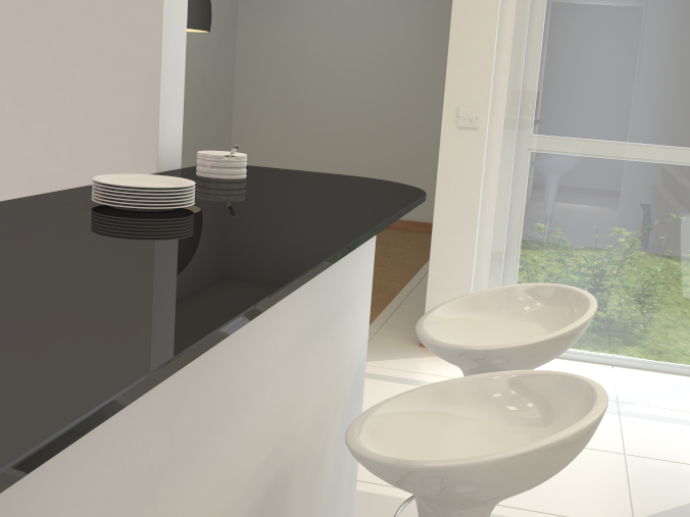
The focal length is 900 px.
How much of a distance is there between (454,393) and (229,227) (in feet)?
1.78

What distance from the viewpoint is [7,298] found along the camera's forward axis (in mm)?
1111

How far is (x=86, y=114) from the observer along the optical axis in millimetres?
2530

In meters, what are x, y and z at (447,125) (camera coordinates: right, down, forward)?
(0.57, -0.74, 5.03)

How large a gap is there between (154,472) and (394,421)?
0.59m

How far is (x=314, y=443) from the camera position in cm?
201

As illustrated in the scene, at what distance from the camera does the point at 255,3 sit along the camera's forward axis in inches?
373

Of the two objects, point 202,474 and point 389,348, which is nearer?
point 202,474

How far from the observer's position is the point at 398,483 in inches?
57.2

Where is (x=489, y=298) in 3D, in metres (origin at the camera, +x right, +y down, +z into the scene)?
(0.40, 0.11, 2.47)

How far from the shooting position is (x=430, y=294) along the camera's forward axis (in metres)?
5.23

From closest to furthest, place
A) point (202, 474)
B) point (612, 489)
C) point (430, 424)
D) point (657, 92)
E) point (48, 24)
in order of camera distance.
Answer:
point (202, 474) < point (430, 424) < point (48, 24) < point (612, 489) < point (657, 92)

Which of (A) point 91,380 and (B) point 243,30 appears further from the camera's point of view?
(B) point 243,30

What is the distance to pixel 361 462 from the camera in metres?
1.49

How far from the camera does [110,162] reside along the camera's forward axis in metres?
2.54

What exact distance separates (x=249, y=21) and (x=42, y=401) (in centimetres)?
916

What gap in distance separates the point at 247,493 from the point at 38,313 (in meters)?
0.65

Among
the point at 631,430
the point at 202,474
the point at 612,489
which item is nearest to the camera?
the point at 202,474

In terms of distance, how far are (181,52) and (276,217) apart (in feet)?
2.98

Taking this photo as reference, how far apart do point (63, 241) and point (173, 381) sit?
1.34 feet

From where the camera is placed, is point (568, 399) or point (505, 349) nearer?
point (568, 399)

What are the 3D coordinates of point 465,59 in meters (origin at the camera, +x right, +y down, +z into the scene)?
(0.67, -1.10, 4.94)

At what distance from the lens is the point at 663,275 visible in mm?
5035
